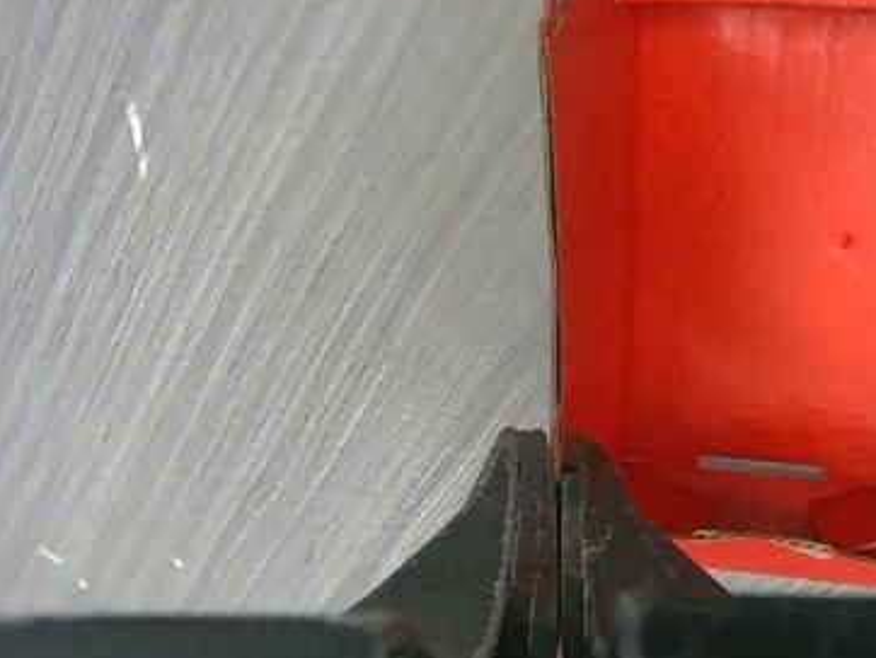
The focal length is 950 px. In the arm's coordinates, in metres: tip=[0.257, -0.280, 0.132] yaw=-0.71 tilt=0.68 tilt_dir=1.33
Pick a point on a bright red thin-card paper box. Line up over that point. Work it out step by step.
Bright red thin-card paper box: pixel (794, 279)
Spot straight below the gripper: (699, 298)
Gap right in the picture: about 0.023 m
Gap up in the picture: about 0.007 m
Picture right, in the arm's axes = (cos(yaw), sin(yaw)) = (cos(-0.71), sin(-0.71)) = (0.758, -0.652)
Picture up, in the arm's axes = (-sin(yaw), cos(yaw)) = (0.652, 0.758)
Move = gap right * picture right + gap up * picture up = 0.023 * (0.758, -0.652) + 0.007 * (0.652, 0.758) = (0.022, -0.010) m
Target = tip + move = (0.257, -0.280) + (0.022, -0.010) = (0.279, -0.290) m
Distance to move = sqrt(0.022^2 + (-0.010)^2) = 0.024 m
Lined up already (within 0.02 m)? 0.024 >= 0.02, so no
